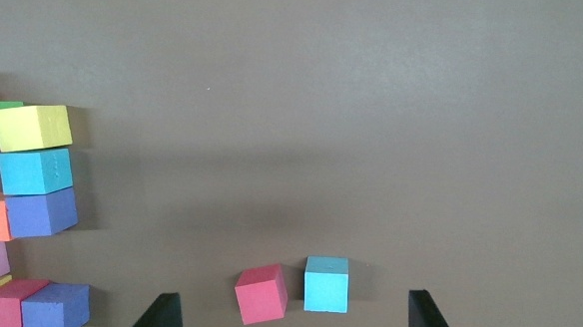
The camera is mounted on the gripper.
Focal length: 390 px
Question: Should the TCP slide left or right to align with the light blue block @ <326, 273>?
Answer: right

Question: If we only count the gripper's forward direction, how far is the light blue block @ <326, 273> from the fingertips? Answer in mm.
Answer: 364 mm

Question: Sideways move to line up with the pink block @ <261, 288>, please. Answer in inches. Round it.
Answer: left 3 in

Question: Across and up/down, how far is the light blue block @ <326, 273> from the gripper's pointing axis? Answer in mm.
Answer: right 21 mm and down 149 mm

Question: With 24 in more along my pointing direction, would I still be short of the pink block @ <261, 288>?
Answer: nope

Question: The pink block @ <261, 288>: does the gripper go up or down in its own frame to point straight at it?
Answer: down

